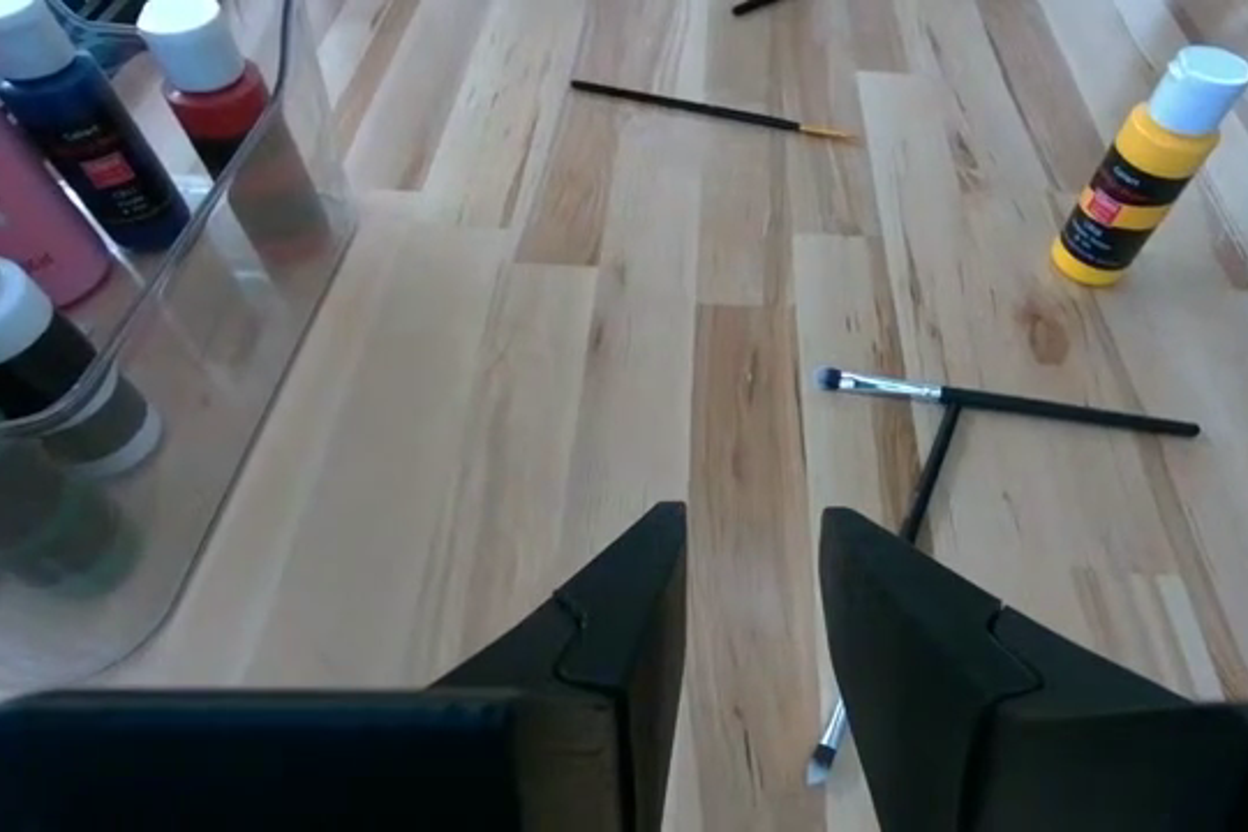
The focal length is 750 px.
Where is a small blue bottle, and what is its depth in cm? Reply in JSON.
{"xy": [54, 91], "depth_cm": 26.6}
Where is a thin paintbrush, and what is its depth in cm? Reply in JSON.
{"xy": [639, 95], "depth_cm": 40.8}
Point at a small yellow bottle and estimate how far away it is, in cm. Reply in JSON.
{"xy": [1168, 137], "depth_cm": 28.4}
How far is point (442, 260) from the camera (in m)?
0.334
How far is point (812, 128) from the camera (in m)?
0.400
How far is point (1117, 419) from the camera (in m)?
0.297
